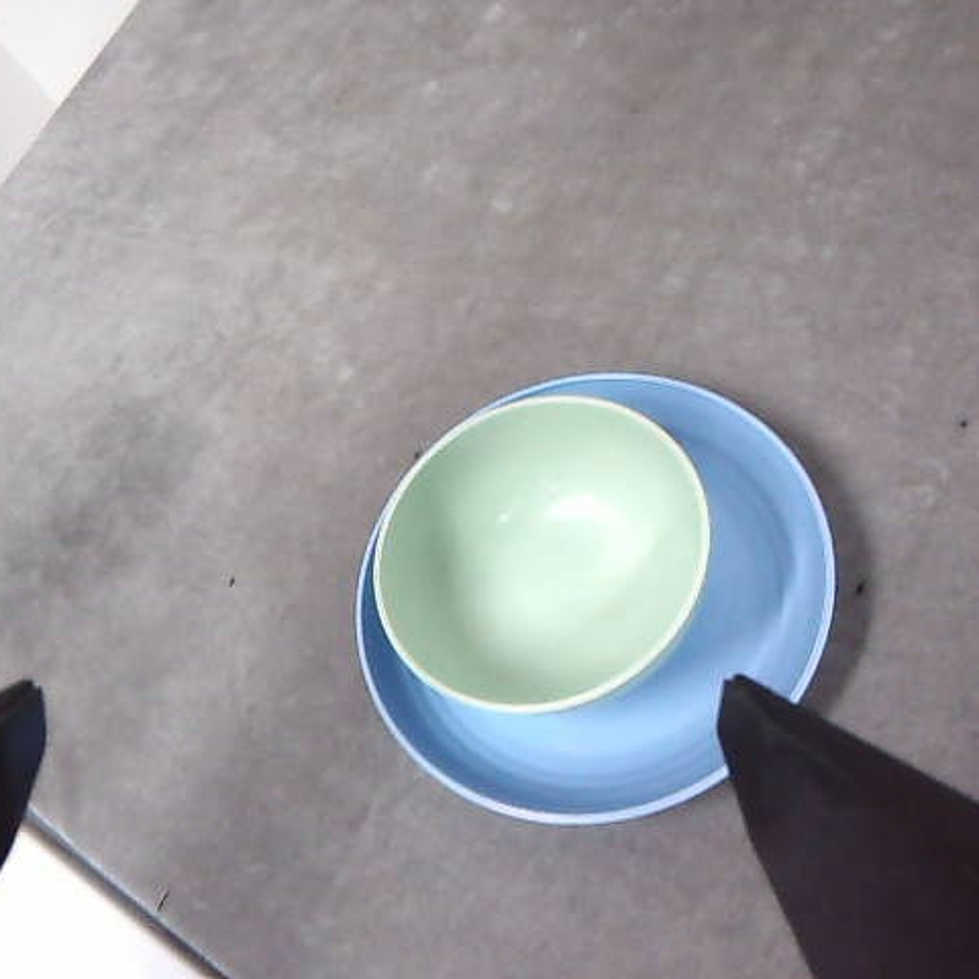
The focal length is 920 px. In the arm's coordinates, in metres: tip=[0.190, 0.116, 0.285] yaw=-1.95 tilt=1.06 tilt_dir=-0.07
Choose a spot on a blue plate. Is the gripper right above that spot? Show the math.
Blue plate: pixel (612, 759)
Spot straight below the gripper: (742, 971)
Gap right in the picture: about -0.031 m
Gap up in the picture: about 0.074 m
Picture right, in the arm's axes = (cos(yaw), sin(yaw)) = (cos(-1.95), sin(-1.95)) = (-0.370, -0.929)
Picture up, in the arm's axes = (-sin(yaw), cos(yaw)) = (0.929, -0.370)
Move = gap right * picture right + gap up * picture up = -0.031 * (-0.370, -0.929) + 0.074 * (0.929, -0.370) = (0.080, 0.001) m
Goal = tip + move = (0.190, 0.116) + (0.080, 0.001) = (0.270, 0.117) m
Length of the move = sqrt(0.080^2 + 0.001^2) = 0.080 m
Lined up (within 0.02 m)? 0.080 >= 0.02, so no
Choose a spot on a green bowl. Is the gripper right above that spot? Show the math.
Green bowl: pixel (543, 555)
Spot straight below the gripper: (742, 971)
Gap right in the picture: about -0.050 m
Gap up in the picture: about 0.168 m
Picture right, in the arm's axes = (cos(yaw), sin(yaw)) = (cos(-1.95), sin(-1.95)) = (-0.370, -0.929)
Picture up, in the arm's axes = (-sin(yaw), cos(yaw)) = (0.929, -0.370)
Move = gap right * picture right + gap up * picture up = -0.050 * (-0.370, -0.929) + 0.168 * (0.929, -0.370) = (0.175, -0.016) m
Goal = tip + move = (0.190, 0.116) + (0.175, -0.016) = (0.365, 0.100) m
Length of the move = sqrt(0.175^2 + (-0.016)^2) = 0.176 m
Lined up (within 0.02 m)? 0.176 >= 0.02, so no
